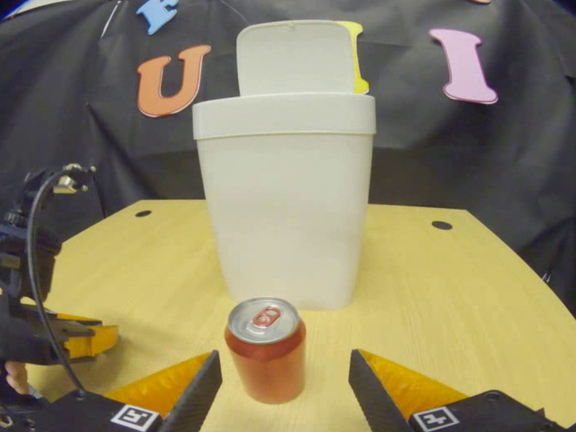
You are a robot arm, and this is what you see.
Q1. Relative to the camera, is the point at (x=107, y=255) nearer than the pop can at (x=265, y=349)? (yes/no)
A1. No.

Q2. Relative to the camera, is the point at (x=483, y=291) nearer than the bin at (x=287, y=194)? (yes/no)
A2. No.

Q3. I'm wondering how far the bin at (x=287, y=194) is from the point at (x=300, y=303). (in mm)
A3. 180

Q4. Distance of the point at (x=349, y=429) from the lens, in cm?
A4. 16.3

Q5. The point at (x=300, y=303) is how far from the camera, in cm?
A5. 35.2

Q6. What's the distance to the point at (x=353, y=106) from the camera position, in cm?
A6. 23.2

